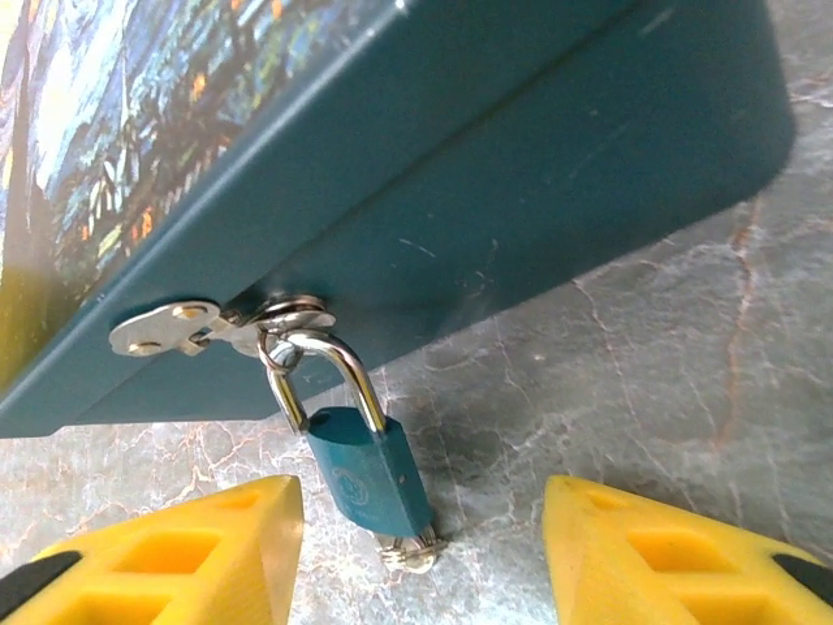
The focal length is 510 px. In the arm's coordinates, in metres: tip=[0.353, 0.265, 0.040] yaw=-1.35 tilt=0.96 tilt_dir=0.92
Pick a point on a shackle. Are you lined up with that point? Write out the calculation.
Shackle: pixel (296, 344)
Going straight down, the gripper lands at: (493, 488)
Error right in the image: about -0.010 m
Error up in the image: about 0.027 m
Image right, in the arm's axes = (cos(yaw), sin(yaw)) = (cos(-1.35), sin(-1.35)) = (0.219, -0.976)
Image up, in the arm's axes = (-sin(yaw), cos(yaw)) = (0.976, 0.219)
Move = error right * image right + error up * image up = -0.010 * (0.219, -0.976) + 0.027 * (0.976, 0.219) = (0.024, 0.016) m
New position = tip + move = (0.353, 0.265) + (0.024, 0.016) = (0.377, 0.281) m
Distance to move = sqrt(0.024^2 + 0.016^2) = 0.029 m
Lined up (within 0.02 m)? 0.029 >= 0.02, so no
